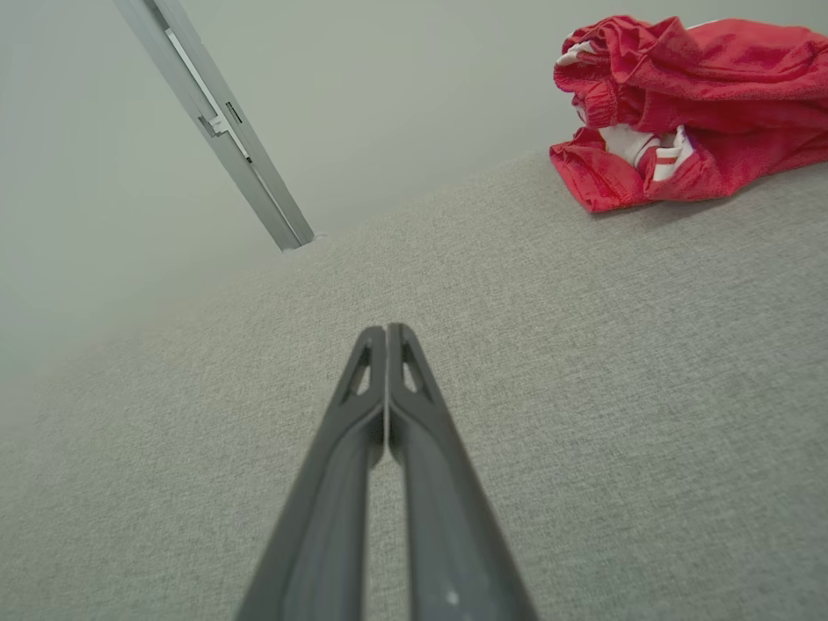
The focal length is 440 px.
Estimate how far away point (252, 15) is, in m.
0.611
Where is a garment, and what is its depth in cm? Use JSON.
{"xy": [729, 103], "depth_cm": 22.7}
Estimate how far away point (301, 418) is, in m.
0.253
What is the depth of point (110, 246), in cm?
80.5
